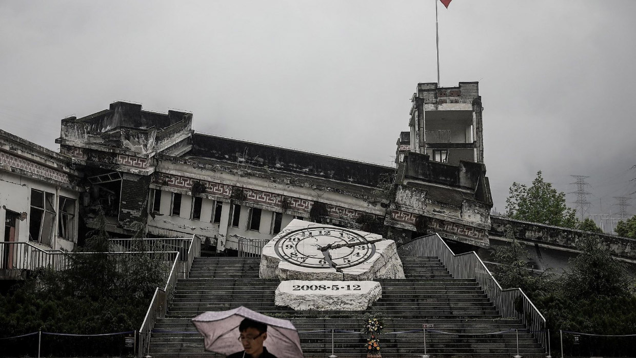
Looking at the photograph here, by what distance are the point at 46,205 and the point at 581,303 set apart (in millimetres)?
19889

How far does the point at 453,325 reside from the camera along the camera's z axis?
723 inches

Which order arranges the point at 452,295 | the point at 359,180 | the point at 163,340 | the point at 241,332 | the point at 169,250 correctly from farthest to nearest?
the point at 359,180 > the point at 169,250 > the point at 452,295 > the point at 163,340 > the point at 241,332

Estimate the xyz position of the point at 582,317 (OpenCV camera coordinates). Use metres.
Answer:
(7.40, 3.86, 18.53)

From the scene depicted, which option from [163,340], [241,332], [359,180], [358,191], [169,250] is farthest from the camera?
[359,180]

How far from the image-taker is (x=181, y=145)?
113 feet

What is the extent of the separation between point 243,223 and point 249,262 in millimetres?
5897

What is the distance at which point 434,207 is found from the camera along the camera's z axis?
2850 cm

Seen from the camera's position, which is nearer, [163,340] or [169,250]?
[163,340]

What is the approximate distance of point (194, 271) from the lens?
2305 centimetres

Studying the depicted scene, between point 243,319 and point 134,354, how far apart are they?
1022cm

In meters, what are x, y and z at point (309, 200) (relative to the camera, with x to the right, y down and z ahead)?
(-0.40, 0.95, 29.61)

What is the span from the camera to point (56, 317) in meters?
17.5

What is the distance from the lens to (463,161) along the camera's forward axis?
108ft

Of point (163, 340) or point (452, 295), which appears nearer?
point (163, 340)

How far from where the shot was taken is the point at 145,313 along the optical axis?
59.5 ft

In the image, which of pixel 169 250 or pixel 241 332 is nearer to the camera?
pixel 241 332

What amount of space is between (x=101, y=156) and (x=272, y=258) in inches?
436

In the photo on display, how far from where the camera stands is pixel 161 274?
2016cm

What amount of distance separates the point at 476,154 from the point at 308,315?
2268 cm

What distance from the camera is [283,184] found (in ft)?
97.3

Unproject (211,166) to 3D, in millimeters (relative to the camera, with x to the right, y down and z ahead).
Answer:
(-4821, -569, 30047)

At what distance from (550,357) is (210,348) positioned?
40.0ft
